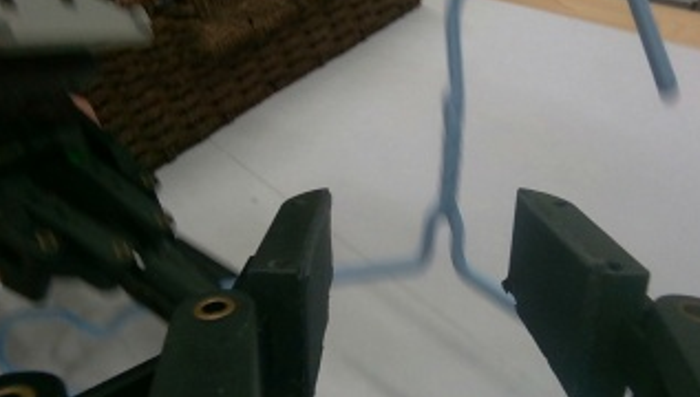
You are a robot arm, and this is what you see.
[request] Is pixel (109, 323) farther from the camera than pixel (241, 164)? Write 1 for yes and 0 for no.
[reply] 0
[request] I want to know how far pixel (411, 47) is from the camera. Tell me briefly.
[reply] About 16.4in.
[request] Out of pixel (47, 51) and pixel (277, 382), which one is the farther away? Tell me briefly.
[reply] Pixel (47, 51) is the more distant one.
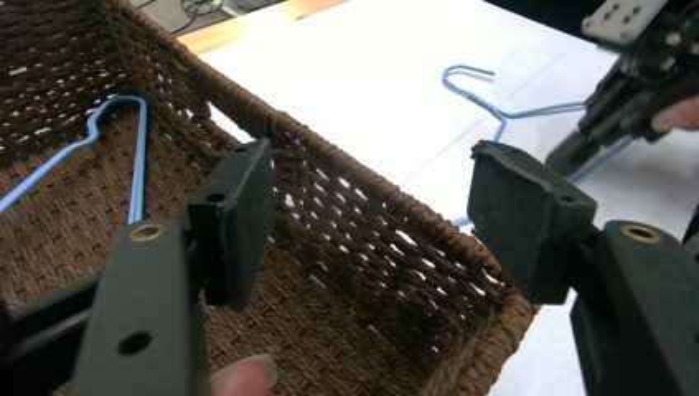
[request] Is pixel (267, 297) farther from the camera than pixel (544, 246)? Write 1 for yes and 0 for no.
[reply] 1
[request] I want to know how far pixel (554, 220) is from the camera. Tell me briefly.
[reply] About 3.0in.
[request] Out of pixel (276, 131) and pixel (183, 76), which one is the farther away? Tell me briefly.
[reply] Pixel (183, 76) is the more distant one.
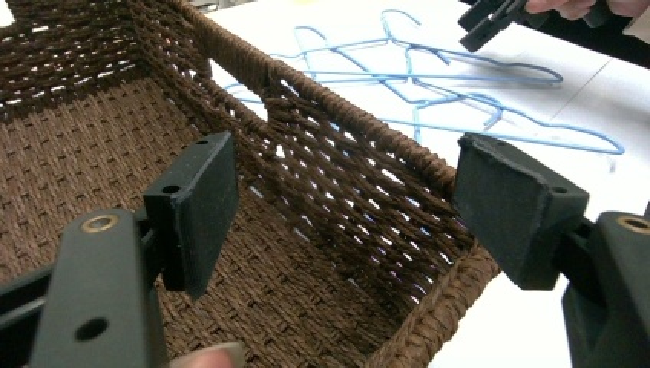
[request] Is pixel (402, 289) farther from the camera than pixel (442, 181)? Write 1 for yes and 0 for no.
[reply] 1
[request] I want to know how far pixel (457, 86) is from the camera. Tell me briefly.
[reply] About 15.7in.
[request] Out of pixel (204, 123) and pixel (334, 321), which one is the farther away? Tell me briefly.
[reply] Pixel (204, 123) is the more distant one.
